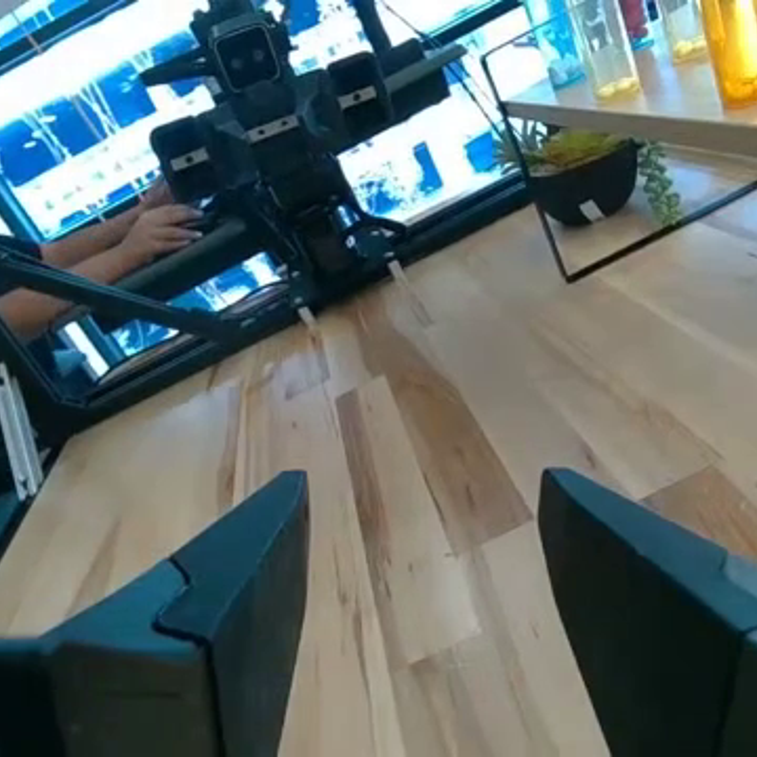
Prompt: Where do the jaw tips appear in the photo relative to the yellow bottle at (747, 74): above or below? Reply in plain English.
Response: The jaw tips appear below the yellow bottle at (747, 74) in the photo.

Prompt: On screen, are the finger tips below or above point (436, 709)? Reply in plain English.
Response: The finger tips appear above point (436, 709) in the camera image.

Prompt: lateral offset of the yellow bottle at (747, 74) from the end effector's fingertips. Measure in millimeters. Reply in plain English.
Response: Centering the tool tip on the yellow bottle at (747, 74) calls for a sideways translation of 123 millimeters right.

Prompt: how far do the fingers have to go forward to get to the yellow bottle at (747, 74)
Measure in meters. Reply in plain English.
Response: Measured along the approach axis, the fingertips are short of the yellow bottle at (747, 74) by 0.168 meters.

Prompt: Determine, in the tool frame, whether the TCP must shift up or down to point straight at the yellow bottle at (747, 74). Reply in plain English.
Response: In the gripper frame, pointing straight at the yellow bottle at (747, 74) requires the gripper to move up.

